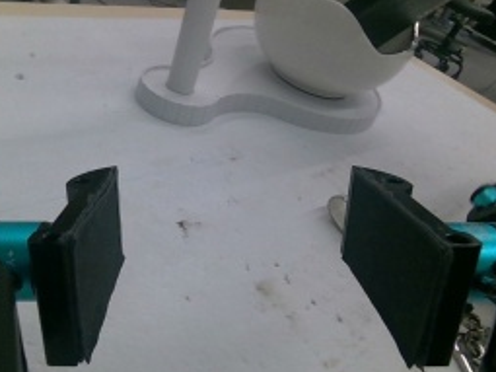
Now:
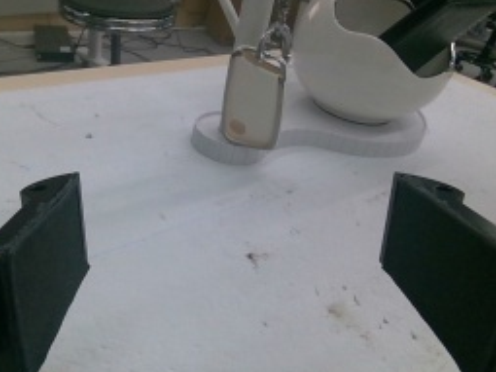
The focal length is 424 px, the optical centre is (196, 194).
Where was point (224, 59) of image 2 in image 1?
[181, 11]
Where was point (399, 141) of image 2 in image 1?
[352, 118]
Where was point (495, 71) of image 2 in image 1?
[451, 63]
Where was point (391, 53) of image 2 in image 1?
[355, 23]
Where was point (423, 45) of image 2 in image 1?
[387, 20]
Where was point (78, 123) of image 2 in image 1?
[9, 61]
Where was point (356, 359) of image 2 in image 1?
[278, 340]
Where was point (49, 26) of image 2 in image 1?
out of view
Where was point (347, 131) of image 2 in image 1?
[301, 102]
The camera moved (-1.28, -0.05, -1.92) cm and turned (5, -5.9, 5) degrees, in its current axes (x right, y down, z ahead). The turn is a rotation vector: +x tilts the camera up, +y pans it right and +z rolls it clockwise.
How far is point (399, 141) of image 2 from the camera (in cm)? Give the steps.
In image 1: (352, 118)
Lens distortion: small
With the camera's turn undone = (352, 118) rotated by (-5, 5.9, -5) degrees = (395, 138)
Parallax in x = 395 - 399 = -4 px, too small to triangulate
Depth by eye ~ 35.4 cm
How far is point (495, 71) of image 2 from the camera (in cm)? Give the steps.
In image 1: (451, 63)
Lens distortion: small
With the camera's turn undone = (451, 63) rotated by (-5, 5.9, -5) degrees = (495, 71)
Parallax in x = 495 - 495 = 0 px, too small to triangulate
Depth by eye ~ 285.8 cm
